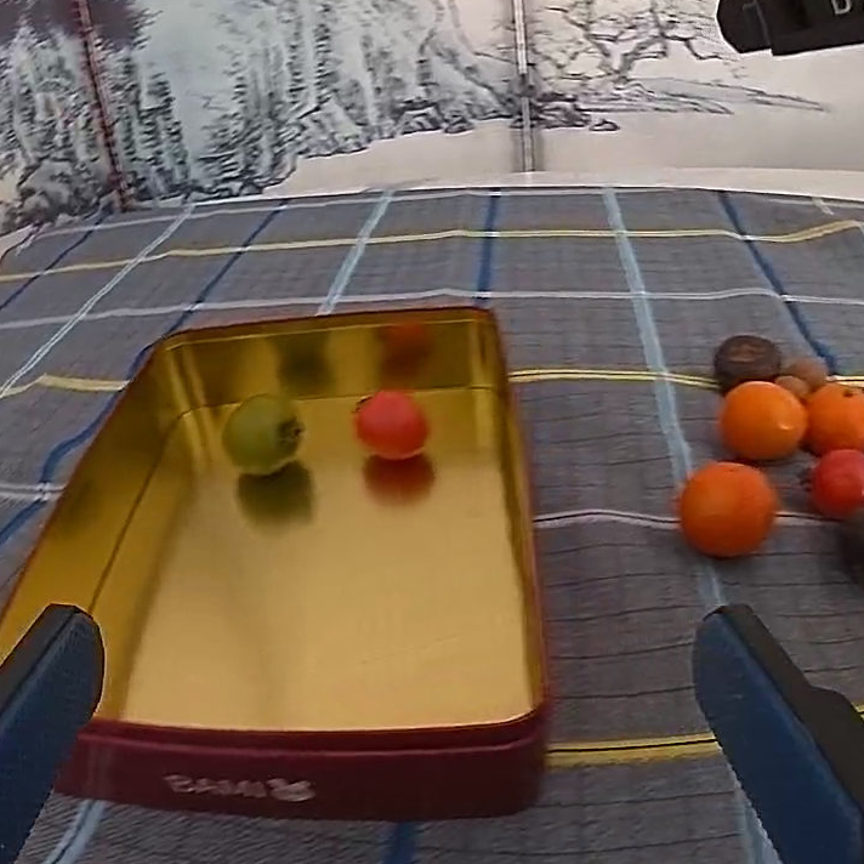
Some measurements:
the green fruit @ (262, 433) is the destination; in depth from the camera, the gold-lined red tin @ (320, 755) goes farther
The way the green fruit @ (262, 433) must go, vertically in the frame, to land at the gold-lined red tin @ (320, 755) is down.
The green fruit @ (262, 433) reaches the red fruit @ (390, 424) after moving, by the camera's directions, 5.7 centimeters to the right, 0.4 centimeters up and 0.6 centimeters forward.
